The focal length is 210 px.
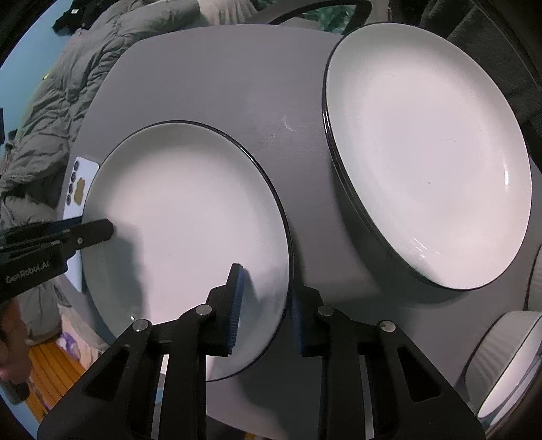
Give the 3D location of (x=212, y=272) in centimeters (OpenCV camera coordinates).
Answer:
(-3.0, 3.2, 12.1)

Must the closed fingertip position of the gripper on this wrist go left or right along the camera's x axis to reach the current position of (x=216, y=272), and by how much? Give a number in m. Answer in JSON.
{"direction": "left", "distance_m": 0.028}

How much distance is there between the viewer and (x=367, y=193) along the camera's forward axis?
0.085 meters

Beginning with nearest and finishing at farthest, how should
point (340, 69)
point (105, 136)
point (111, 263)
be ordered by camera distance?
point (340, 69), point (111, 263), point (105, 136)

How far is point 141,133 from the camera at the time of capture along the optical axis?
0.110 metres

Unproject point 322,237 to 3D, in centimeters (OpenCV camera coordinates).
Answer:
(3.5, 1.0, 11.8)

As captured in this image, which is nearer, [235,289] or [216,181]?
[235,289]

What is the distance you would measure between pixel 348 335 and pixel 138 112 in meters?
0.225

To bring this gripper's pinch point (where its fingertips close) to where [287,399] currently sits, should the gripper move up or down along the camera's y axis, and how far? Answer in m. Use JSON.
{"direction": "down", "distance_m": 0.103}

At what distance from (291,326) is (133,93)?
253 mm

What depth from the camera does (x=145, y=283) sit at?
131 millimetres

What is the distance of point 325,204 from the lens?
0.389ft

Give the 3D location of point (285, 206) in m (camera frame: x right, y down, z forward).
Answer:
(0.014, -0.008, 0.124)

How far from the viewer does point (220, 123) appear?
13.4 centimetres

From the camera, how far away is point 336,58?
75 millimetres

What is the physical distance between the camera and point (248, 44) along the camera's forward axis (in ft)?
0.435

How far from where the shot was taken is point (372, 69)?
0.084 meters

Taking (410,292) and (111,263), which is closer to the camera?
(410,292)

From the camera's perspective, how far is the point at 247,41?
0.133 metres

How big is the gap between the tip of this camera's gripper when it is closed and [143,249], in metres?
0.088

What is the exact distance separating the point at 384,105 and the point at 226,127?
0.337 ft

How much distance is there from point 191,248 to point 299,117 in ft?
0.355

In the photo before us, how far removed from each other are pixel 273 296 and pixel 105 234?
5.21 inches

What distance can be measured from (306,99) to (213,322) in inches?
5.47

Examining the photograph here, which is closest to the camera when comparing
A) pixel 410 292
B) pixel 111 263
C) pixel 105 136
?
pixel 410 292

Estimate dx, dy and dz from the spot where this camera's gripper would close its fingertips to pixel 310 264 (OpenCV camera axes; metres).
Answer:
(0.027, -0.010, -0.010)
